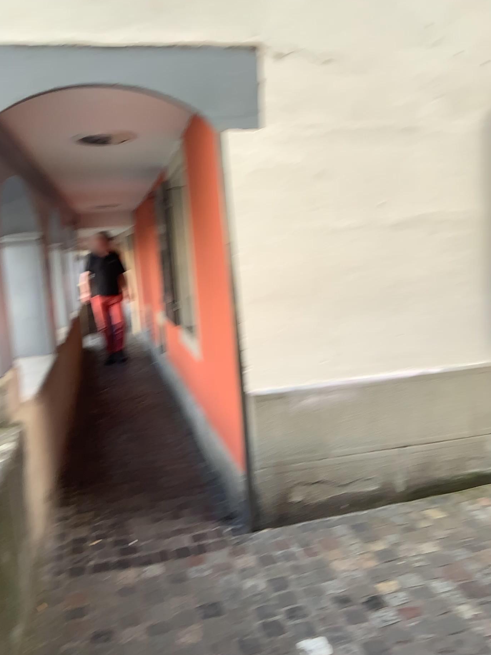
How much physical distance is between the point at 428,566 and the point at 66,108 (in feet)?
8.95

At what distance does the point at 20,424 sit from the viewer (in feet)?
8.51

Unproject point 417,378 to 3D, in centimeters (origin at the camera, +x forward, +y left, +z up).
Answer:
(305, -92, -27)

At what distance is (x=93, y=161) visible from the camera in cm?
422

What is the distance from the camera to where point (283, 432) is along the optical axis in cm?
289

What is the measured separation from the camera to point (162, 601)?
7.77 ft

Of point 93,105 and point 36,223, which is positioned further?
point 36,223

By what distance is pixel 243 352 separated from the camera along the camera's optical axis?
9.27 ft

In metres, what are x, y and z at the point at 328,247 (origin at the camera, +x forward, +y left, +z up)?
(2.89, -0.42, 0.40)

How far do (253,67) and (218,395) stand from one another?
5.66 ft

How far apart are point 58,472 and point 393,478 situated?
2121 millimetres

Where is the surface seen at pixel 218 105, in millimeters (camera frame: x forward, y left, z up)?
(2706, 125, 1051)

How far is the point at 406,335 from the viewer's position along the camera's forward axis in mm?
3039

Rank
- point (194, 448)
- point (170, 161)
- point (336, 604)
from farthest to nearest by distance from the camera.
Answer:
point (170, 161) > point (194, 448) > point (336, 604)

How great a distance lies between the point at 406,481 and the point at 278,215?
1.58 metres

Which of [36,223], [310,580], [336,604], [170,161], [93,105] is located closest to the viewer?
[336,604]

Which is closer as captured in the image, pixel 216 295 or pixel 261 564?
pixel 261 564

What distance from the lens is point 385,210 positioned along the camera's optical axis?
9.64 ft

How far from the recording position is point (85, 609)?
2342 millimetres

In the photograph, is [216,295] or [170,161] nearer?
[216,295]

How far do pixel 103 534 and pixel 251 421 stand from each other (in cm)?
97

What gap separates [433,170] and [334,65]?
2.41 ft

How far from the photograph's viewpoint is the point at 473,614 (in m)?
2.16
